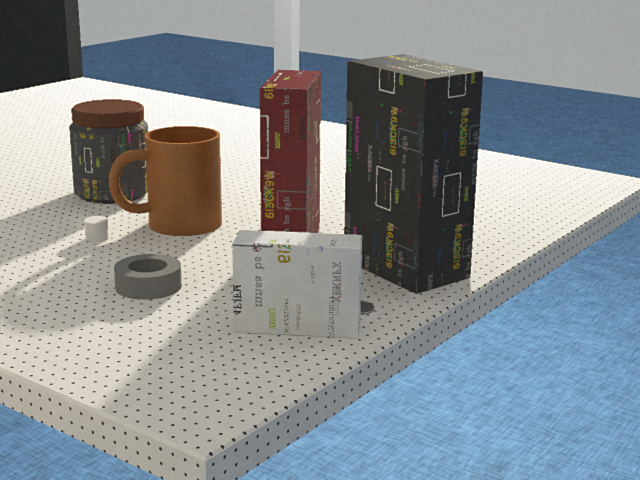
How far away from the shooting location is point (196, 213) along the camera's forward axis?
3.250 feet

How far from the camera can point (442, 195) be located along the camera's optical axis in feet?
2.797

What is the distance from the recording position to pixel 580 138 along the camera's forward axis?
14.772ft

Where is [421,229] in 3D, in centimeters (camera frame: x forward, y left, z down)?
(84.9, -8.1, -0.8)

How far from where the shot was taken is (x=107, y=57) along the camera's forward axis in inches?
245.07

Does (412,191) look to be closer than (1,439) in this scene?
Yes

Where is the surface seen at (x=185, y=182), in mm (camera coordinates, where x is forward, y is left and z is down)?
(978, 124, -53)

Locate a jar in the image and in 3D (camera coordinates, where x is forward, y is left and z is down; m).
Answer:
(103, 144), at (1.058, 0.216, -0.095)

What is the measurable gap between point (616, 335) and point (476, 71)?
6.312ft

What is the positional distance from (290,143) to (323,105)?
13.786 ft

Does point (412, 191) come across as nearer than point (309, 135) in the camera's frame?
Yes

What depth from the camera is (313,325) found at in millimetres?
784

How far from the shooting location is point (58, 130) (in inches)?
54.18

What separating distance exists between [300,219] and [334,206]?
171 mm

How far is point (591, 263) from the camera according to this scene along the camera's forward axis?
3098 mm

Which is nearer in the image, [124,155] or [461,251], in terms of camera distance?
[461,251]

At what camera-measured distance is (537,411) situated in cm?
225.9

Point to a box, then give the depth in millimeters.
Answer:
[297, 283], 774 millimeters

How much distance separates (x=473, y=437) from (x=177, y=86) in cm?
365.6
